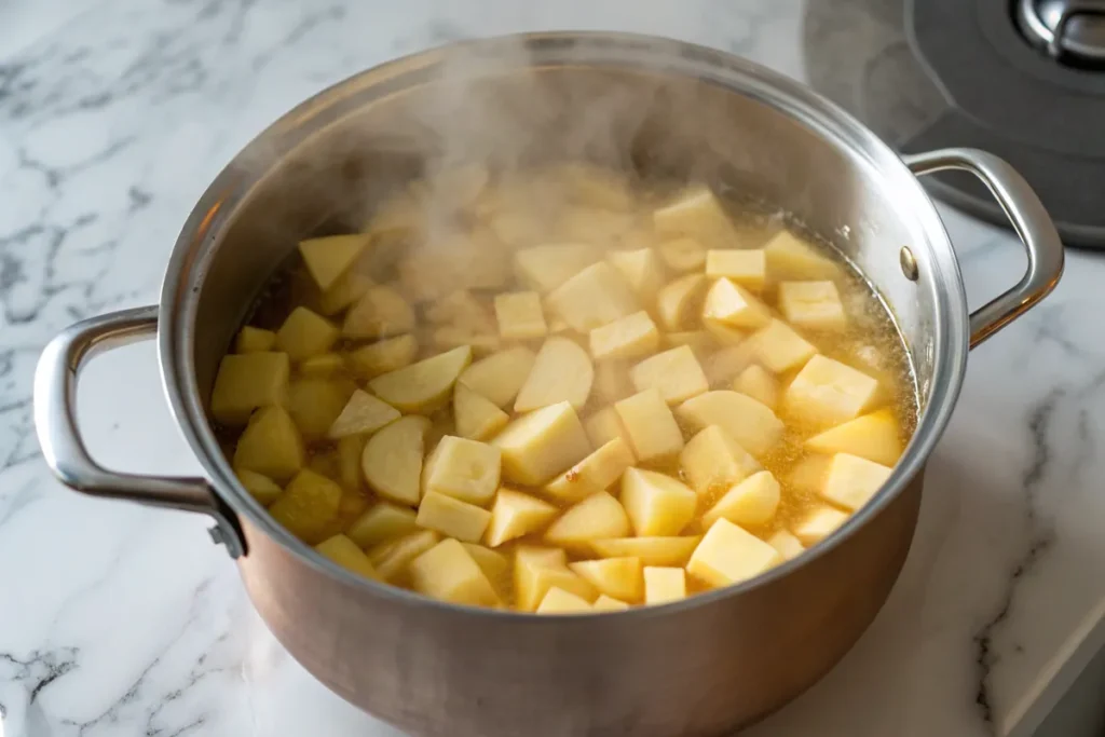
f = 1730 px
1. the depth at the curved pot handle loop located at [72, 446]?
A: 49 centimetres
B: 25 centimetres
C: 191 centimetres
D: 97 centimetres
A
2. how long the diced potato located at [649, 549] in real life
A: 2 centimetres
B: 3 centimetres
B
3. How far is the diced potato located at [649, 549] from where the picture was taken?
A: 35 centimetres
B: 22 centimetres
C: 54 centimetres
C
